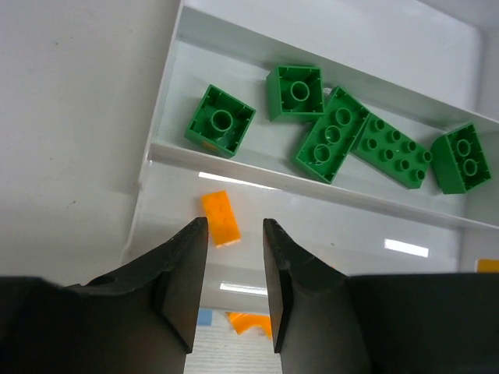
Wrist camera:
to reach the orange brick near x=220, y=219 do the jaws go right? Answer: No.
how far till the fingertips are even with the orange brick near x=220, y=219
(in metres) Answer in a sentence. Answer: Measured along the approach axis, the fingertips are short of the orange brick near x=220, y=219 by 0.025 metres.
How far is the tray near x=235, y=32 laterally from where the fingertips are in metres? Answer in a sentence. Answer: The left-right offset of the tray near x=235, y=32 with respect to the end effector is 0.004 metres to the left.
How far does the arm still need to advance before the fingertips are even with the tray near x=235, y=32 in metres? Answer in a sentence. Answer: Looking down the gripper's axis, the fingertips are behind the tray near x=235, y=32 by 0.110 metres.
